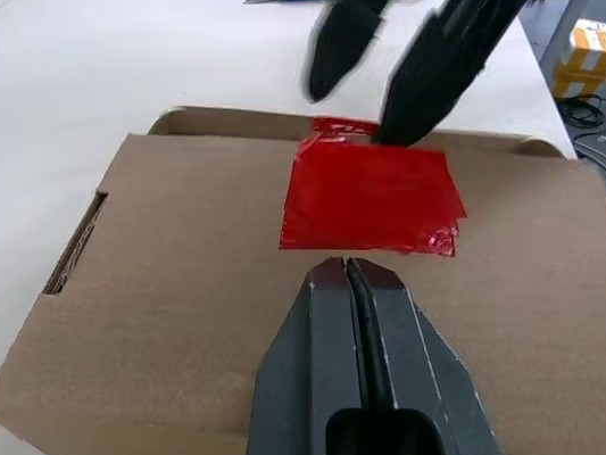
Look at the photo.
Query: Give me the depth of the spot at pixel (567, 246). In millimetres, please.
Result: 118 millimetres
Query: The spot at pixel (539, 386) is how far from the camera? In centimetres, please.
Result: 9.1 centimetres
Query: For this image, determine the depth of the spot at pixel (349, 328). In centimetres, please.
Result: 6.7 centimetres
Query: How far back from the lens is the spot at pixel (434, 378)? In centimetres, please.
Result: 6.1 centimetres
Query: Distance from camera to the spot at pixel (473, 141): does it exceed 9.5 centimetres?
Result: yes
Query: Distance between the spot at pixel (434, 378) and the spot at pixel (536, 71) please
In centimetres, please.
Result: 31.1 centimetres
